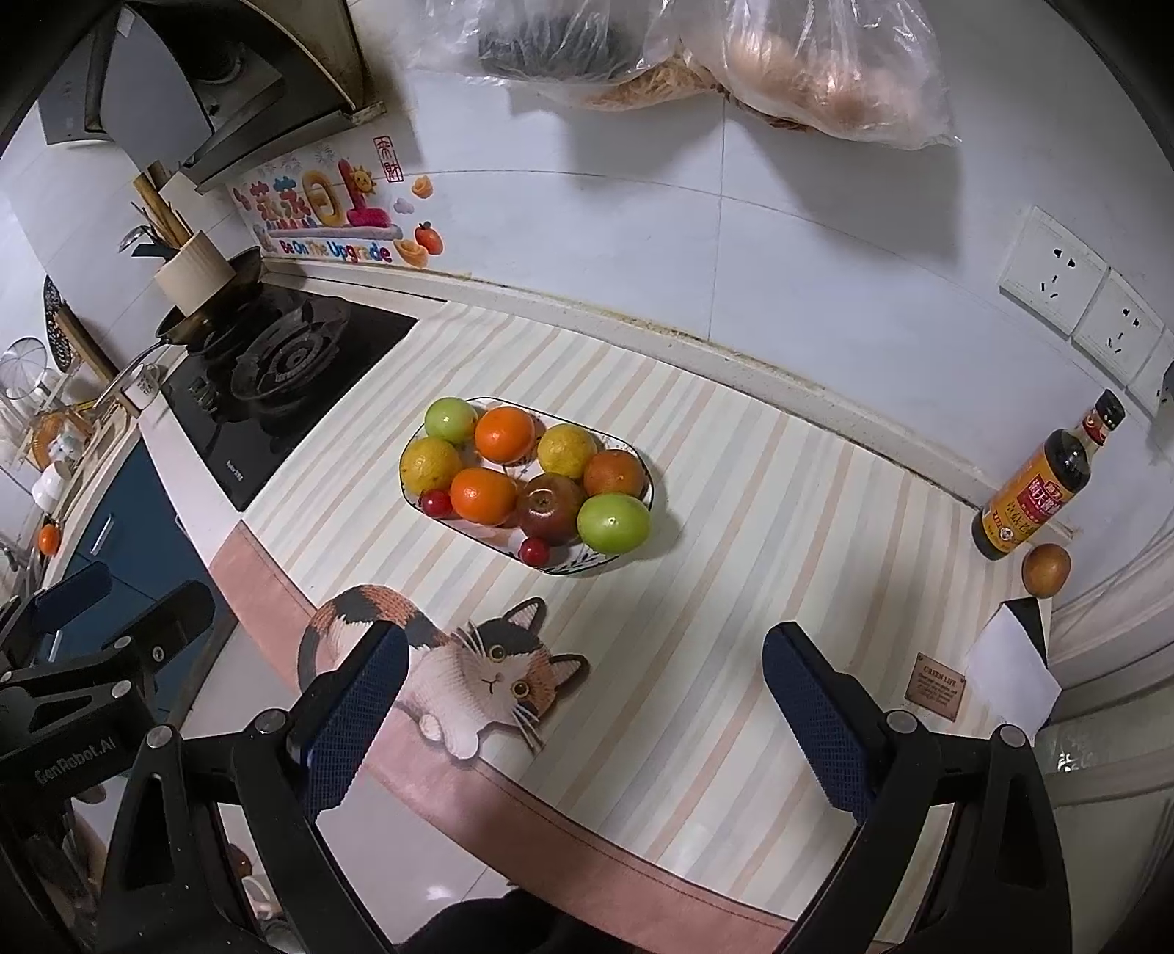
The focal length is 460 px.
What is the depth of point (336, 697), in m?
0.08
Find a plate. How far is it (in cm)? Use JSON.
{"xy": [572, 558], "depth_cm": 41.2}
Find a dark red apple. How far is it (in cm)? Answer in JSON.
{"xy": [552, 498], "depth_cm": 38.6}
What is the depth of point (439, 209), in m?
0.52
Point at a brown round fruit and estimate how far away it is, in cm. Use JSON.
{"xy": [613, 472], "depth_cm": 39.5}
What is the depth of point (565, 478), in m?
0.40
